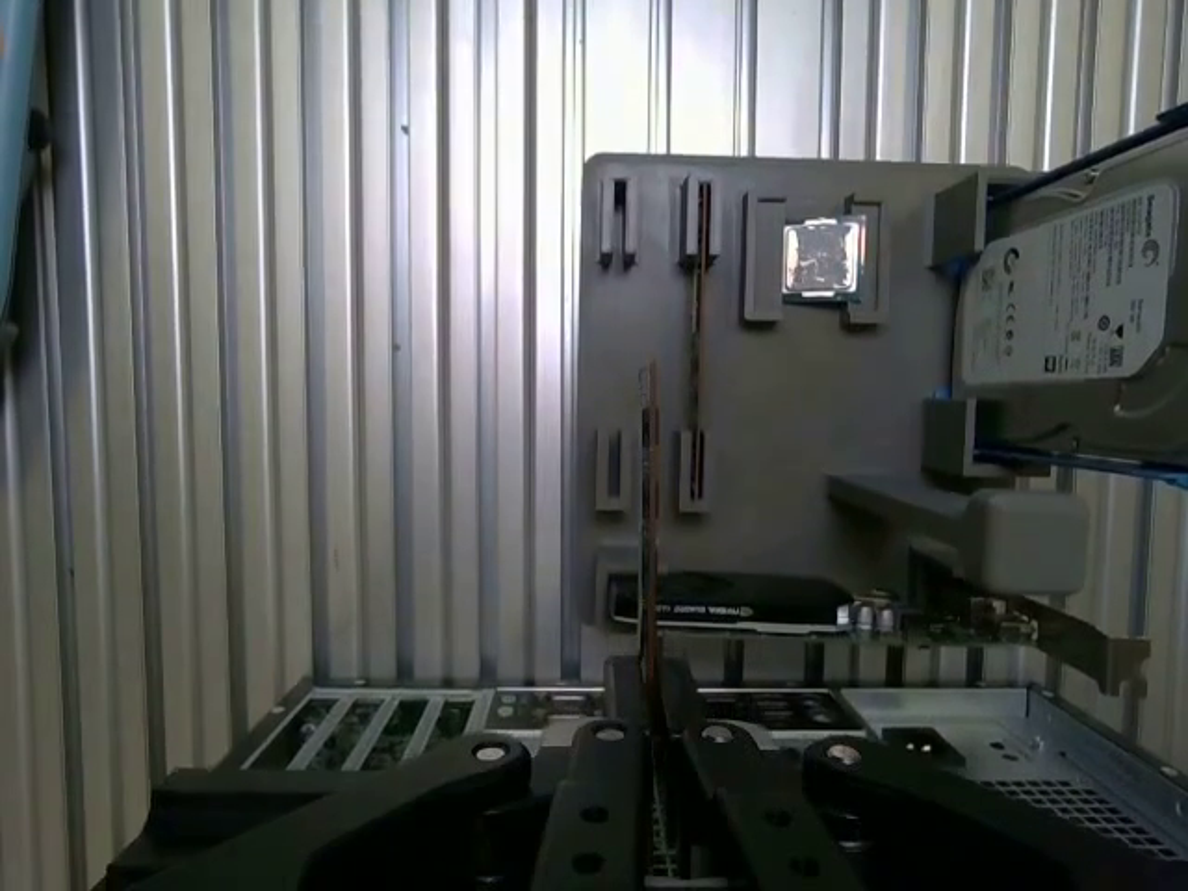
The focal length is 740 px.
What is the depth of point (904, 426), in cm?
33.6
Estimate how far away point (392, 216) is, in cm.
33.2
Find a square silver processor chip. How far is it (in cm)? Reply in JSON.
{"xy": [823, 249], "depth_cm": 32.1}
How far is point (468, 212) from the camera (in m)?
0.333
